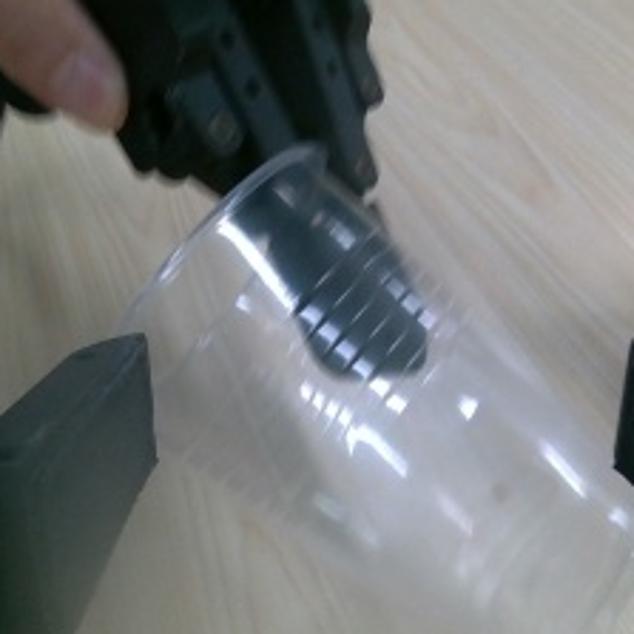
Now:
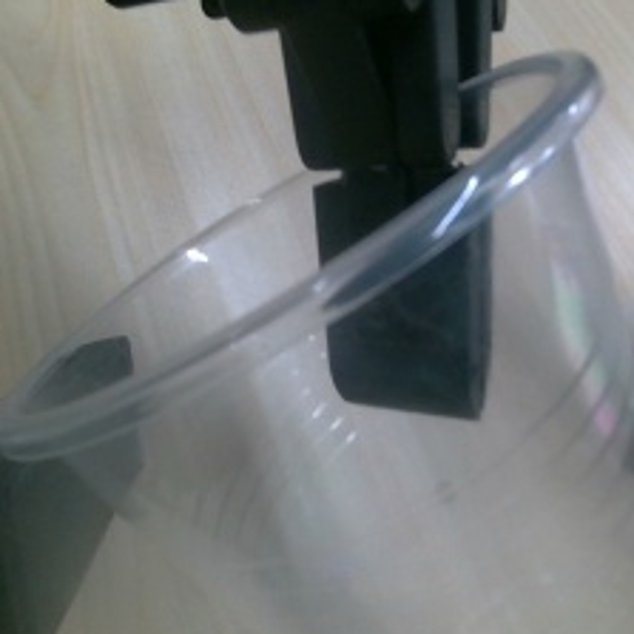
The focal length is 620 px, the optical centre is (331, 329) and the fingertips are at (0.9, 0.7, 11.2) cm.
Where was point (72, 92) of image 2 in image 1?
[169, 221]
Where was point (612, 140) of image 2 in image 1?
out of view
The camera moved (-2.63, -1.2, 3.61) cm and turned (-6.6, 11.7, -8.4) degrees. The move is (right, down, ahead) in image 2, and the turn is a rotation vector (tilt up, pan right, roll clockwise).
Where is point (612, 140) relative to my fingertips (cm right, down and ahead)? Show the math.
In image 1: out of view, so can't triangulate
Estimated depth ≈ 28.6 cm
Right of the camera ≈ 13.1 cm
Down from the camera ≈ -8.8 cm
Offset = (right, down, depth) - fingertips = (13.1, -8.8, 28.6) - (0.9, 0.7, 11.2) = (12.2, -9.5, 17.4) cm
Between the fingers? no
